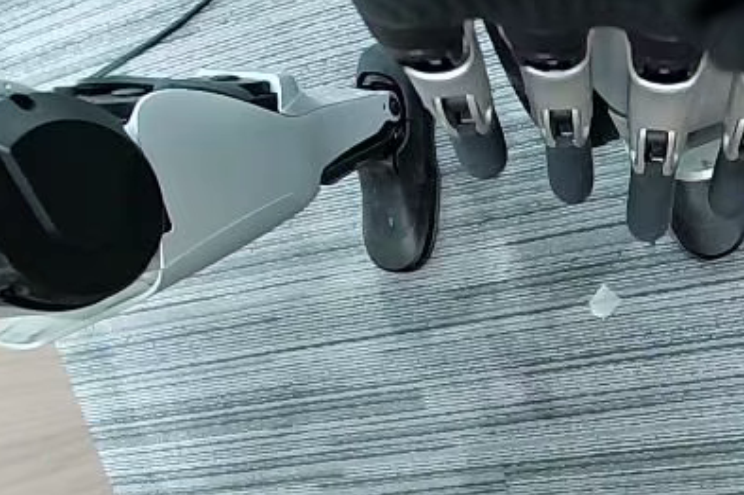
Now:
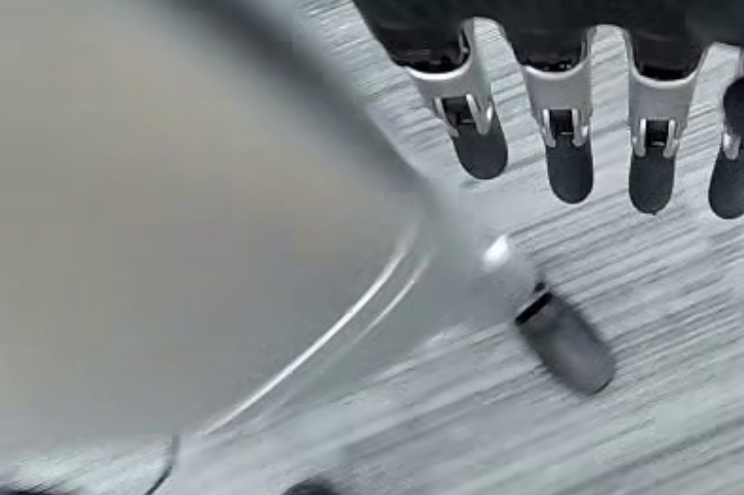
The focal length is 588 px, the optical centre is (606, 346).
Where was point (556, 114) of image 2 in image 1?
on the gripper
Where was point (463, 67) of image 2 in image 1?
on the gripper
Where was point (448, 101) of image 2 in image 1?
on the gripper
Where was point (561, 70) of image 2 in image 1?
on the gripper
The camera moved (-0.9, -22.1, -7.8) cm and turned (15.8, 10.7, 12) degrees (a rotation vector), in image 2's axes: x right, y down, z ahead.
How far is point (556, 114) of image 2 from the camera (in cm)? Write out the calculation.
In image 1: it moves with the camera, so can't triangulate
Estimated depth: about 15.1 cm
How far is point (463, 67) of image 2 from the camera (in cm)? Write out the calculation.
In image 1: it moves with the camera, so can't triangulate
Estimated depth: about 11.7 cm
